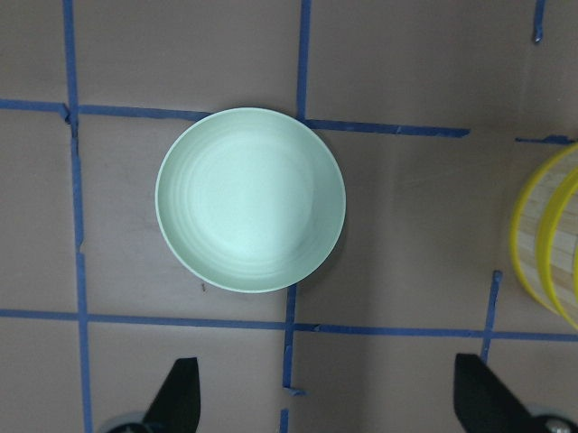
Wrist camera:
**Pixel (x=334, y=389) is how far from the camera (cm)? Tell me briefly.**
Pixel (x=334, y=389) is at a depth of 54 centimeters.

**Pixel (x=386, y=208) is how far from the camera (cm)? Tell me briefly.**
Pixel (x=386, y=208) is at a depth of 48 centimeters.

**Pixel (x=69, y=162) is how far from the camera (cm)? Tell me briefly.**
Pixel (x=69, y=162) is at a depth of 47 centimeters.

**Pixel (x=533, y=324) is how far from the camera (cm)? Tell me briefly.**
Pixel (x=533, y=324) is at a depth of 52 centimeters.

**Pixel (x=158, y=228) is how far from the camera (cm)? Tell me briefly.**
Pixel (x=158, y=228) is at a depth of 49 centimeters.

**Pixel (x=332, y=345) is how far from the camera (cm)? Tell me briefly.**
Pixel (x=332, y=345) is at a depth of 52 centimeters.

